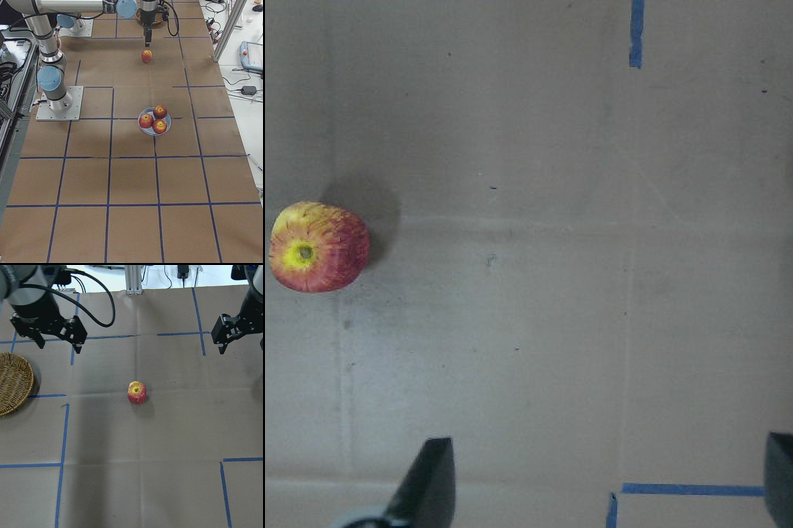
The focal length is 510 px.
Give me the side offset to the apple at (319, 248), measured from the fingertips. Tell me briefly.
Answer: 7.7 inches to the left, more or less.
in gripper-cam coordinates, is the apple at (319, 248) an up move or a down move? Tell me briefly.
Answer: Needs to go up.
How far does the hand have to reach forward to get level with the apple at (319, 248)? Tell me briefly.
Answer: Estimated 8.5 inches.
